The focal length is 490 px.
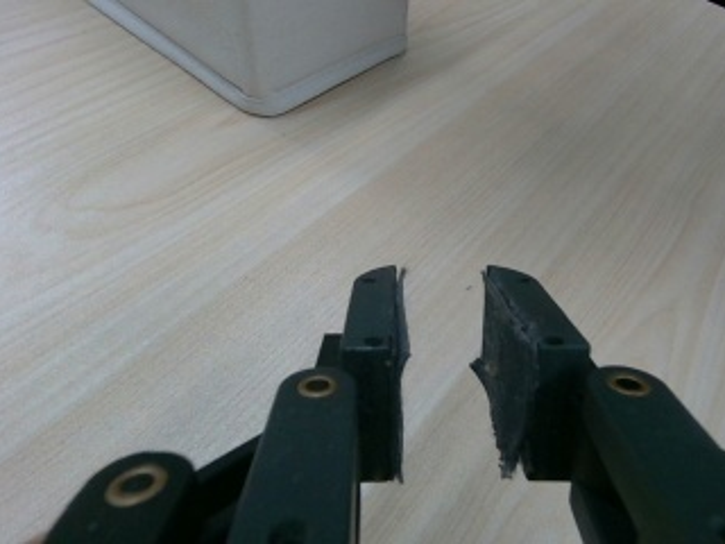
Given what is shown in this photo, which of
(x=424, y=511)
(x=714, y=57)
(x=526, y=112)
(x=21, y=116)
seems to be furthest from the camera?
(x=714, y=57)

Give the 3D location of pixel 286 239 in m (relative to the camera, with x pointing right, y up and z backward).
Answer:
(-0.028, 0.012, -0.189)

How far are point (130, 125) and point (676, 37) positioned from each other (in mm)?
344

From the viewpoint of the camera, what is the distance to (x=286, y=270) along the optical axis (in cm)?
18.0

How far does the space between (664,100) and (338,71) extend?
0.621ft

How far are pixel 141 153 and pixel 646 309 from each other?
0.213 m

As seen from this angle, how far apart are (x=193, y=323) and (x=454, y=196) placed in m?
0.116

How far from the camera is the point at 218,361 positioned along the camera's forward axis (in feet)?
0.518

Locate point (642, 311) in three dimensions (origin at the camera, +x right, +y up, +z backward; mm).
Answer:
(108, -15, -182)

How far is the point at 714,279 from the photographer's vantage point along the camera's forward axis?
19.4cm

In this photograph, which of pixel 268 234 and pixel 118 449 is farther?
pixel 268 234

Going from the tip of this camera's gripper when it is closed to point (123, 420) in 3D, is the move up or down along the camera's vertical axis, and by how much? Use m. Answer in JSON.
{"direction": "down", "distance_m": 0.035}

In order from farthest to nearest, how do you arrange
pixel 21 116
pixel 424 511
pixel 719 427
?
pixel 21 116, pixel 719 427, pixel 424 511

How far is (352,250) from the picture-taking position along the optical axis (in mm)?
188

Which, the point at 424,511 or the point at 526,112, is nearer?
the point at 424,511

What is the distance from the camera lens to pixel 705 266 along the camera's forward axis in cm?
19.8

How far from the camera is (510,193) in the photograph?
214 mm

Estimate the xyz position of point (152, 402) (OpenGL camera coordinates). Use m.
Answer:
(-0.061, -0.038, -0.149)

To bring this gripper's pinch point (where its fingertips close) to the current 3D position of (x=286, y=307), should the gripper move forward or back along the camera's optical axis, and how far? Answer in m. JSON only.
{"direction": "forward", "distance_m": 0.059}

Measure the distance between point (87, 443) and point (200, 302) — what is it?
0.051 meters

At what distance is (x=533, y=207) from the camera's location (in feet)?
0.688

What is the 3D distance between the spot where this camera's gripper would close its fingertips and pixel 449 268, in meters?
0.076

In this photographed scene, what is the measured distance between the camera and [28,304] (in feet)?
0.542

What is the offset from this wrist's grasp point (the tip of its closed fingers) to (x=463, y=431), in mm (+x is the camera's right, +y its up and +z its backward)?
(12, -42, -37)

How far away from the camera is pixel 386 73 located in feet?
0.854

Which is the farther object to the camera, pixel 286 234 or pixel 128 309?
pixel 286 234

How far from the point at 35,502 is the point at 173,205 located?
106 mm
